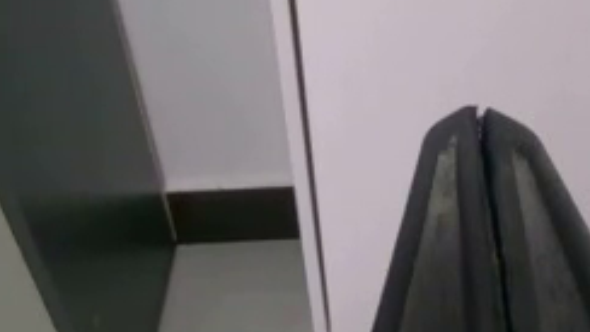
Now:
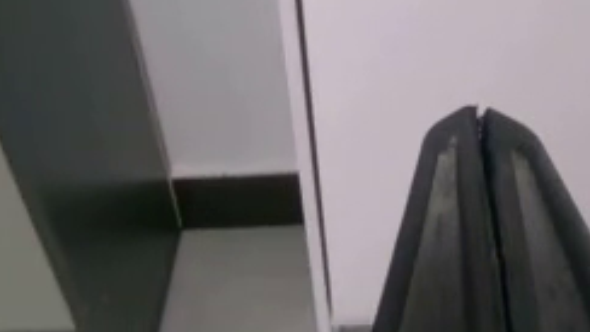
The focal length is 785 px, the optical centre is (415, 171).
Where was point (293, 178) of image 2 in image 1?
[289, 190]
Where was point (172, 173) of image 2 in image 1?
[166, 187]
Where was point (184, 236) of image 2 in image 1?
[179, 251]
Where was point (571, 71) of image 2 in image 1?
[579, 89]
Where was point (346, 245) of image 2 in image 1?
[345, 268]
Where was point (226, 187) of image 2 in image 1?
[220, 201]
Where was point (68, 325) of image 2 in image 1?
out of view
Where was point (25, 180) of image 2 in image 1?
[10, 203]
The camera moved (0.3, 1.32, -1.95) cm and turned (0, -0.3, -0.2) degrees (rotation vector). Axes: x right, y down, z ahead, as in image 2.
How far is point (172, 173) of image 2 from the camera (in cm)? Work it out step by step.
In image 1: (166, 187)
Lens distortion: small
Corrected for the turn = (166, 187) rotated by (0, 0.3, 0.2) degrees = (170, 186)
Shift in y = 186 - 173 = 13 px
Pixels from centre = 186 - 171 = 15 px
Depth = (focal length × move down - pixels from centre × move ahead) / shift = (785 × 1.32 - 15 × (-1.95)) / 13 = (1036.2 - (-29.25)) / 13 = 1065.45 / 13 = 82.0 cm
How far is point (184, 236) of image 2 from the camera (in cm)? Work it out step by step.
In image 1: (179, 251)
Lens distortion: small
Corrected for the turn = (179, 251) rotated by (0, 0.3, 0.2) degrees = (183, 250)
Shift in y = 250 - 236 = 14 px
Pixels from centre = 250 - 171 = 79 px
Depth = (focal length × move down - pixels from centre × move ahead) / shift = (785 × 1.32 - 79 × (-1.95)) / 14 = (1036.2 - (-154.05)) / 14 = 1190.25 / 14 = 85.0 cm
